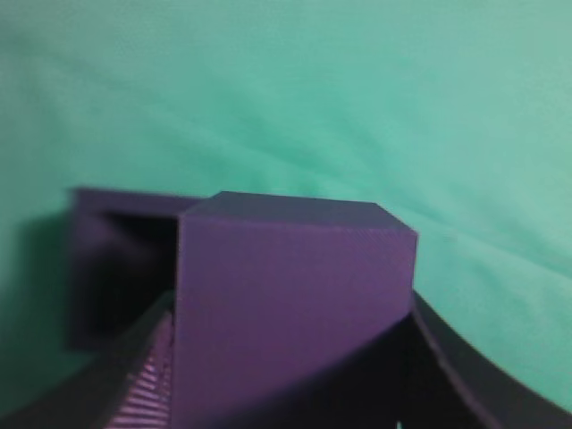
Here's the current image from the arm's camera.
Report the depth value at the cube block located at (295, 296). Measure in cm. 9.7 cm.
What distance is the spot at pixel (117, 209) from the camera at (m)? 0.216 m.
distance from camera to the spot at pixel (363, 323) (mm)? 98 mm.
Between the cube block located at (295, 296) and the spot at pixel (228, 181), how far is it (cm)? 18.5 cm.
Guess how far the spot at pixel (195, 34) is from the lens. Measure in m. 0.276 m.
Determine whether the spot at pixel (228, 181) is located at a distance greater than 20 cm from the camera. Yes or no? Yes.
